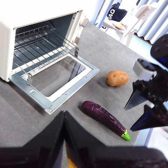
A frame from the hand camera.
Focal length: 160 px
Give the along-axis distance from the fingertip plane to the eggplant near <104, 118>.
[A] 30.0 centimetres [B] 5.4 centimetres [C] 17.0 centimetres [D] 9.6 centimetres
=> A
